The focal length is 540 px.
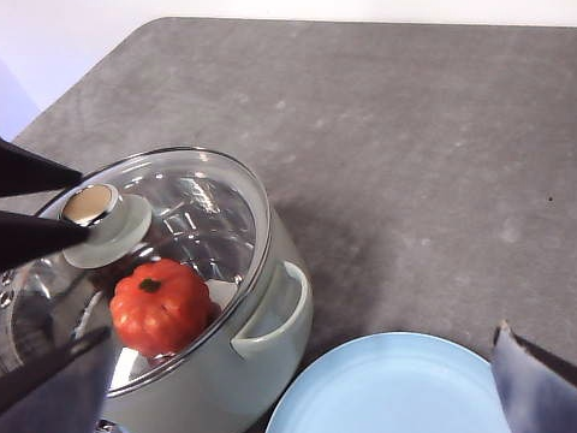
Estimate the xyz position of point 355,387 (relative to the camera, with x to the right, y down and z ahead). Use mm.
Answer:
(54, 140, 436)

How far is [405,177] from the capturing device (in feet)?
1.911

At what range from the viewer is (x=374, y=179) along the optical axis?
593 mm

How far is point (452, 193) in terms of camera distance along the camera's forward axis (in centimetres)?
54.9

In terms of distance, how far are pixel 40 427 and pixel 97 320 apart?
1.400 ft

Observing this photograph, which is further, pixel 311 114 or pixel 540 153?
pixel 311 114

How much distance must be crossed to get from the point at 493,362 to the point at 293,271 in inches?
10.34

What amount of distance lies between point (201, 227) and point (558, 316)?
1.049 feet

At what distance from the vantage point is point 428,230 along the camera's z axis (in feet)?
1.726

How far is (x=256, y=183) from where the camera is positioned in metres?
0.439

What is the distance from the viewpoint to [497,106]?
61.3 cm

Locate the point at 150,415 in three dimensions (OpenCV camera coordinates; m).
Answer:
(-0.091, 0.132, 0.358)

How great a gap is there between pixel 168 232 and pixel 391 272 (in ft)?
0.702

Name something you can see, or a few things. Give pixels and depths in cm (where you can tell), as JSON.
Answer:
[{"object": "table", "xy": [452, 154], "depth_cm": 58.4}, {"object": "glass lid", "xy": [129, 265]}]

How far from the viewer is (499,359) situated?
0.407 feet

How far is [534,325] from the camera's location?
43.0 centimetres

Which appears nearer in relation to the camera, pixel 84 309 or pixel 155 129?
pixel 84 309
